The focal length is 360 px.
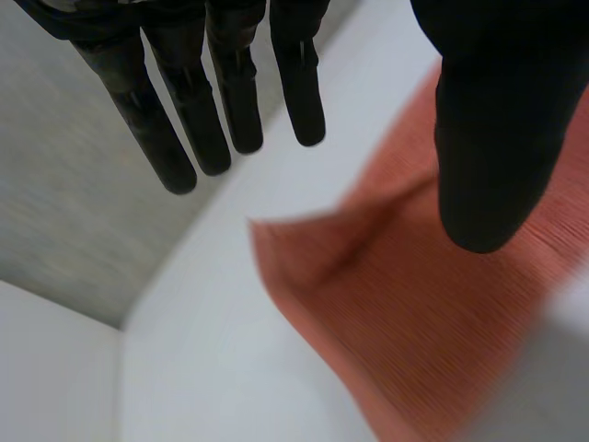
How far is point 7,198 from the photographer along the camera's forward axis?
0.53 meters

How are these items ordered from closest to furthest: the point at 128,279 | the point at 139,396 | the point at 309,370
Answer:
1. the point at 309,370
2. the point at 139,396
3. the point at 128,279

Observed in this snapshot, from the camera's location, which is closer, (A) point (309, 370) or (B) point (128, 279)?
(A) point (309, 370)

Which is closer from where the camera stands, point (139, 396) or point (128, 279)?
point (139, 396)

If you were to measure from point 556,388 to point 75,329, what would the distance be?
609 mm

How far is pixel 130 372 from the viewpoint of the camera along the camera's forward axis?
50.2cm

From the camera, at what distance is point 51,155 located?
0.53 meters

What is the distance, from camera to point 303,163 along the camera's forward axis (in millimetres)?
466

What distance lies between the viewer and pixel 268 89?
0.63m

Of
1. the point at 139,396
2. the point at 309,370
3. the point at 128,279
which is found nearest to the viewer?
the point at 309,370

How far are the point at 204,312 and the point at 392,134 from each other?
0.975 ft

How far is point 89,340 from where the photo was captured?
553 millimetres

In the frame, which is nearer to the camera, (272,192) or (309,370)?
(309,370)

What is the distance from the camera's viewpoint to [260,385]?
301 mm

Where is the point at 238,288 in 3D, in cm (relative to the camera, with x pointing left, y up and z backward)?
(6.5, -7.4, -41.4)

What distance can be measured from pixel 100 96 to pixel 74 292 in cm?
32.1

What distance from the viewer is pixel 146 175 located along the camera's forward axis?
0.59m

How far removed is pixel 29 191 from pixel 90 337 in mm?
241

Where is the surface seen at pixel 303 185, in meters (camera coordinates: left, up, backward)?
(-0.009, 0.046, -0.435)

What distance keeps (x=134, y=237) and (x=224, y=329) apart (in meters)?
0.31

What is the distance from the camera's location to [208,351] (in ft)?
1.27

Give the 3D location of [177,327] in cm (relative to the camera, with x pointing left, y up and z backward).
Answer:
(15.5, -13.6, -47.3)

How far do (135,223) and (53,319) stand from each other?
7.32 inches
